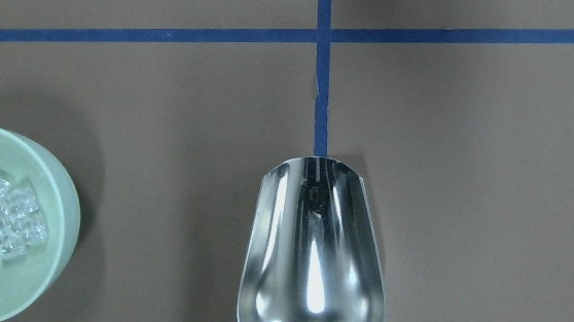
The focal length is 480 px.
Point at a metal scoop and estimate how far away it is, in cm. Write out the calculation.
Location: (311, 267)
Edge pixels: (245, 263), (380, 263)
Apparent span = 380 − 245 = 135 px
Real span ≈ 9.3 cm
Depth = focal length × real span ÷ apparent span = 480 × 9.3 ÷ 135 = 33.1 cm
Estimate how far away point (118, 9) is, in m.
0.369
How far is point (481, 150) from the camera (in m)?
0.343
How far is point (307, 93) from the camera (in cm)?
35.5
